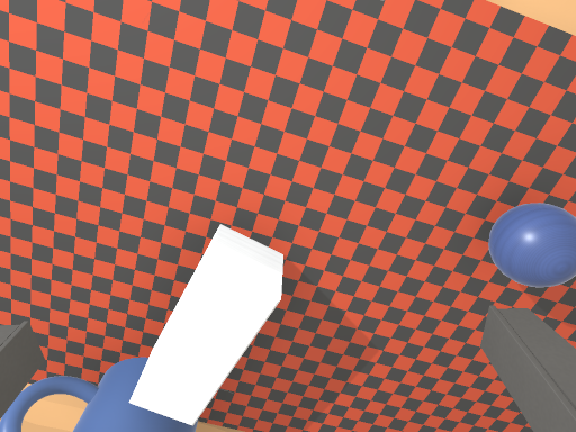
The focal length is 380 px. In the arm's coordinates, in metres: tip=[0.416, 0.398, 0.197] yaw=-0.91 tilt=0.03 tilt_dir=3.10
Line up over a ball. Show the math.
Ball: at (534, 244)
Going straight down, the gripper lands at: (277, 178)
Gap right in the picture ≈ 0.111 m
Gap up in the picture ≈ -0.022 m
Picture right, in the arm's axes = (cos(yaw), sin(yaw)) = (cos(-0.91), sin(-0.91)) = (0.614, -0.790)
Picture up, in the arm's axes = (-sin(yaw), cos(yaw)) = (0.790, 0.614)
Move = gap right × picture right + gap up × picture up = 0.111 × (0.614, -0.790) + (-0.022) × (0.790, 0.614) = (0.051, -0.101) m
Goal = tip + move = (0.416, 0.398) + (0.051, -0.101) = (0.467, 0.297) m
Distance to move = √(0.051² + (-0.101)²) = 0.113 m
Already lined up (within 0.02 m)? 0.113 ≥ 0.02, so no
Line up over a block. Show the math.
Block: at (210, 326)
Going straight down, the gripper lands at: (277, 178)
Gap right in the picture ≈ -0.033 m
Gap up in the picture ≈ -0.059 m
Picture right, in the arm's axes = (cos(yaw), sin(yaw)) = (cos(-0.91), sin(-0.91)) = (0.614, -0.790)
Picture up, in the arm's axes = (-sin(yaw), cos(yaw)) = (0.790, 0.614)
Move = gap right × picture right + gap up × picture up = -0.033 × (0.614, -0.790) + (-0.059) × (0.790, 0.614) = (-0.067, -0.010) m
Goal = tip + move = (0.416, 0.398) + (-0.067, -0.010) = (0.349, 0.388) m
Distance to move = √((-0.067)² + (-0.010)²) = 0.068 m
Already lined up (within 0.02 m)? 0.068 ≥ 0.02, so no
